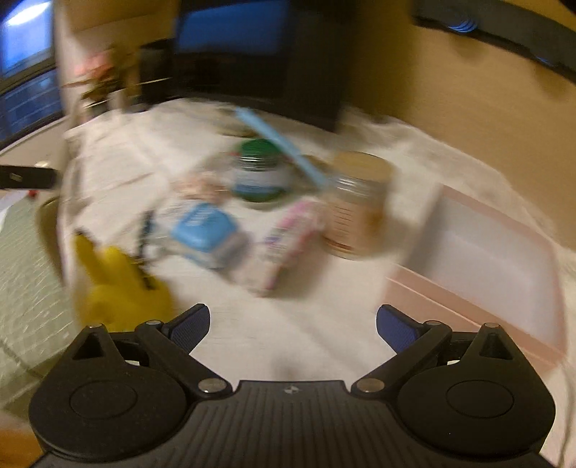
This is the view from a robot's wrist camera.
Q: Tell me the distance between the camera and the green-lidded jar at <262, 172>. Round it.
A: Close to 33 cm.
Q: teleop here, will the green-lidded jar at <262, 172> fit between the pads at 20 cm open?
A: yes
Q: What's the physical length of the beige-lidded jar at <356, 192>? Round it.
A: around 12 cm
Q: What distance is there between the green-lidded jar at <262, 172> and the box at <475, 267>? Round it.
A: About 31 cm.
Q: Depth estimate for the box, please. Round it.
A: 30 cm or so.
